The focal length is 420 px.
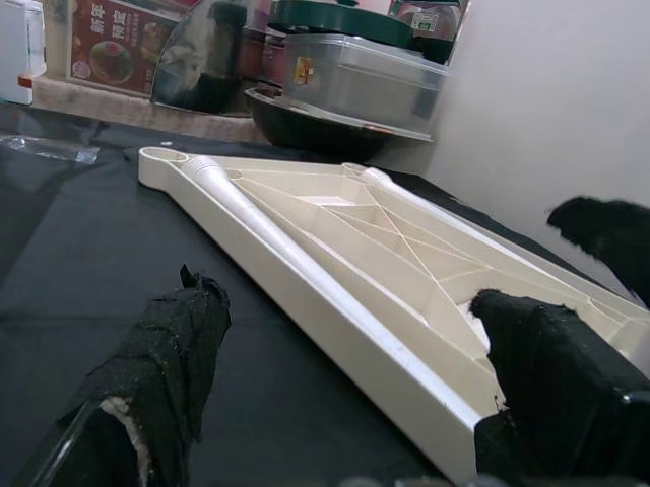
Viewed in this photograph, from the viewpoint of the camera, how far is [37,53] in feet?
3.002

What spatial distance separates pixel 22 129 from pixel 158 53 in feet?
1.670

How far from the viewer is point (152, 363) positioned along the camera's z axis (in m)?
0.066

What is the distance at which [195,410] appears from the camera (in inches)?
3.19

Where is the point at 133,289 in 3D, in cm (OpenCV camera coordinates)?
(-13.6, 3.3, 28.3)

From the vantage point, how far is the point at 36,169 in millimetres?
422

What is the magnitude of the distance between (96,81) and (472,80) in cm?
82.5

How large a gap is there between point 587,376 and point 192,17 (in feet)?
3.593

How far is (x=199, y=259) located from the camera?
13.46 inches

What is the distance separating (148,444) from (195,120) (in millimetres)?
1050

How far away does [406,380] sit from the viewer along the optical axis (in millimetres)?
191

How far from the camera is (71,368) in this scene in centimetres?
20.8

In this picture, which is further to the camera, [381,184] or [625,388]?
[381,184]

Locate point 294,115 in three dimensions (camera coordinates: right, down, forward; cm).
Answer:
(-7.2, -25.1, 81.4)

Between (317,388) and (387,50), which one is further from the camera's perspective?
(387,50)

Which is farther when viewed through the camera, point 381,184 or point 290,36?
point 290,36

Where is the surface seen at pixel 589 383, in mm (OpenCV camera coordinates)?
(41, 23, 66)

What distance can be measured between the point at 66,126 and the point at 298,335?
1.785 feet

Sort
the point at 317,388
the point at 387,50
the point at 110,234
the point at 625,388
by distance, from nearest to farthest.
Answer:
the point at 625,388
the point at 317,388
the point at 110,234
the point at 387,50

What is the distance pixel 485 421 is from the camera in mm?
93

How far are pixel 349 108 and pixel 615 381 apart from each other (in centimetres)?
79.7

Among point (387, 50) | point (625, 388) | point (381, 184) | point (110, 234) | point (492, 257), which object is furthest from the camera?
point (387, 50)

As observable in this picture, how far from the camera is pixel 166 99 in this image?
0.974m
